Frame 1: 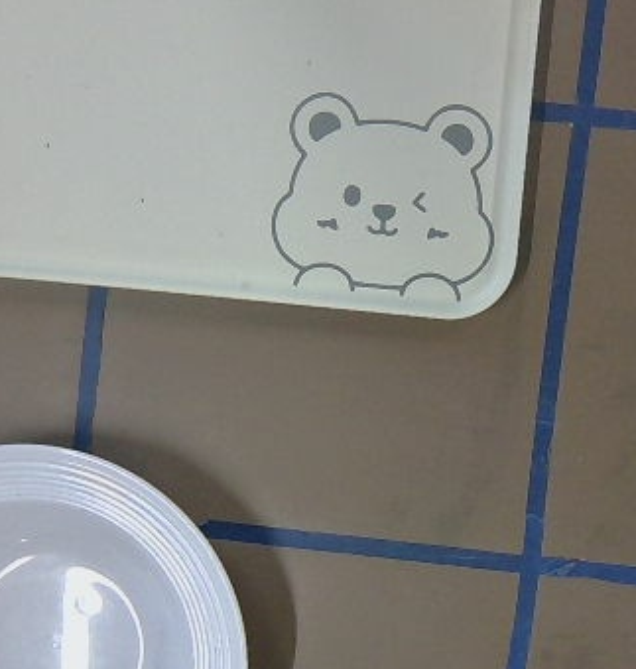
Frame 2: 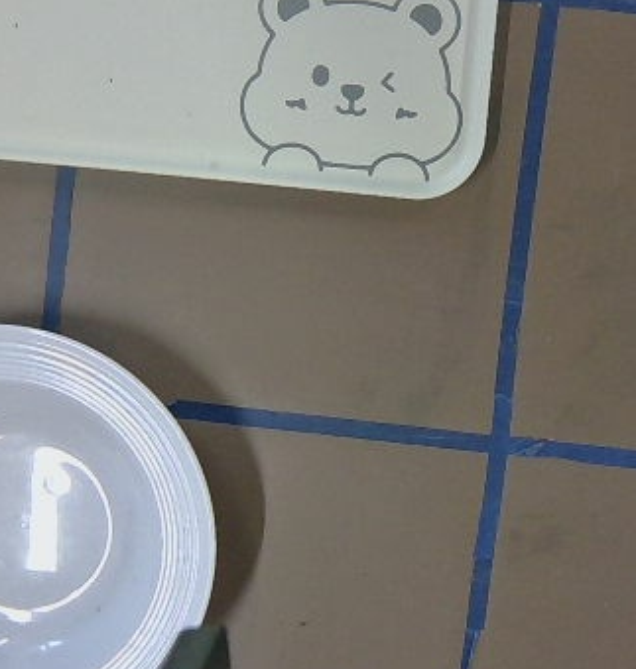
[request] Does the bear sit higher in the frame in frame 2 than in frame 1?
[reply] Yes
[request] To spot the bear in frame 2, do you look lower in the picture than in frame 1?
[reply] No
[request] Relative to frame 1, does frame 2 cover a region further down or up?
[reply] Down
